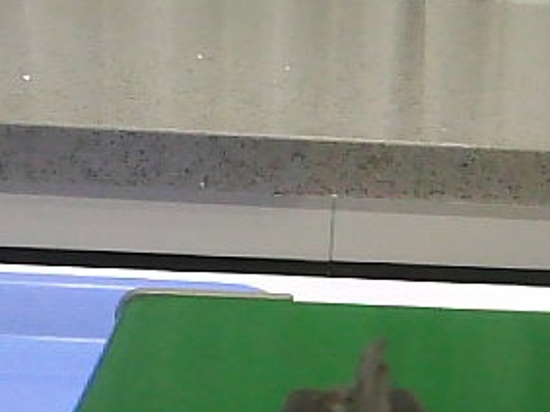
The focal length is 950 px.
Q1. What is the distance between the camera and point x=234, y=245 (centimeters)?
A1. 63.6cm from the camera.

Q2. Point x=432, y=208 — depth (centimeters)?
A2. 61.6cm or so.

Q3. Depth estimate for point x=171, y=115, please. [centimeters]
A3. It's roughly 62.8cm from the lens.

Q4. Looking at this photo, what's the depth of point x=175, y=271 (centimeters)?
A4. It's 64.7cm away.

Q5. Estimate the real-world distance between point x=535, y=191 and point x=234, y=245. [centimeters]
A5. Roughly 20.0cm in a straight line.

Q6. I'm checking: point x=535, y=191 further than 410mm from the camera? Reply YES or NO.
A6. YES

